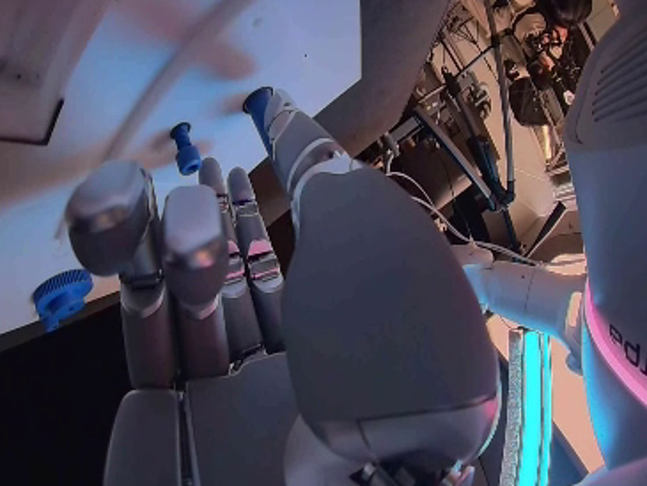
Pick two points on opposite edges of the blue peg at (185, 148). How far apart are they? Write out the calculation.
True size ~ 2.3 cm
Edge pixels: (178, 125), (193, 172)
Size in the image = sqrt((193 - 178)**2 + (172 - 125)**2) = 49 px
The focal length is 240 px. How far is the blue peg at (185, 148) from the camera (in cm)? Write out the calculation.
Distance from the camera = focal length * true size / size in the image = 240 * 2.3 / 49 = 11.3 cm
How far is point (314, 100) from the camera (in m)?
0.209
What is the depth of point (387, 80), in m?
0.296
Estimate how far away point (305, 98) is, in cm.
19.5
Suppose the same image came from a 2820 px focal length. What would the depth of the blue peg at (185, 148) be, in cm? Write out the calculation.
Distance from the camera = focal length * true size / size in the image = 2820 * 2.3 / 49 = 132.4 cm
